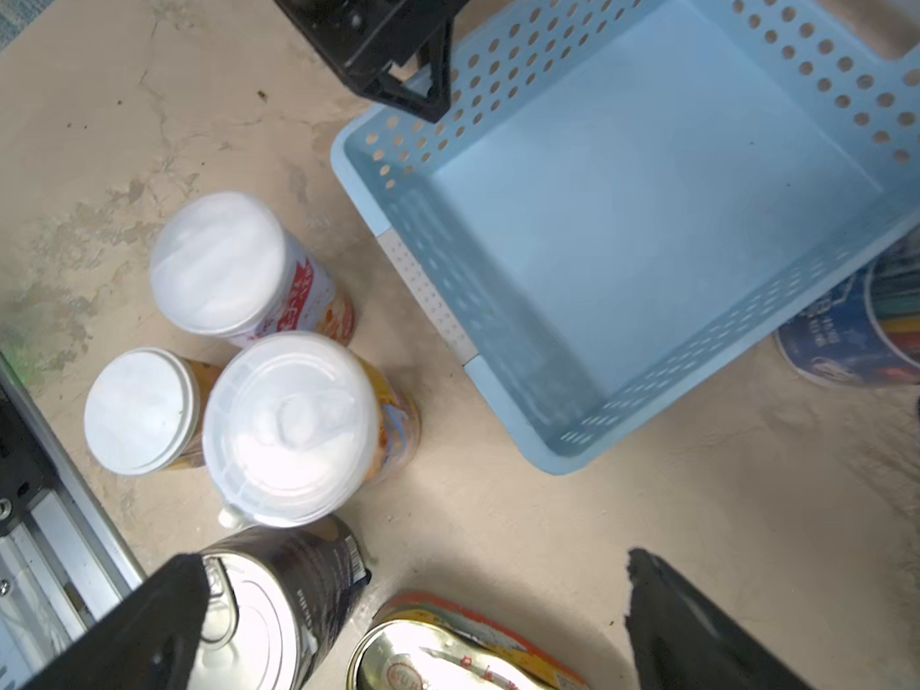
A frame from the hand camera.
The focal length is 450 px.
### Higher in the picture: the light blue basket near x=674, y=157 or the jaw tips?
In the picture, the light blue basket near x=674, y=157 appears higher than the jaw tips.

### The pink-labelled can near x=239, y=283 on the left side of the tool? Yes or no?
yes

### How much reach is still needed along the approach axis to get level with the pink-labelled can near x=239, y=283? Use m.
It's 0.129 m.

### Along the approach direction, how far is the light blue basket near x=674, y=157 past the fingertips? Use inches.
Estimated 10.5 in.

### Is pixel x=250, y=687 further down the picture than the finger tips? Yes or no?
Yes.

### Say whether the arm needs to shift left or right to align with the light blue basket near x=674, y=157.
Right, judging by the image.

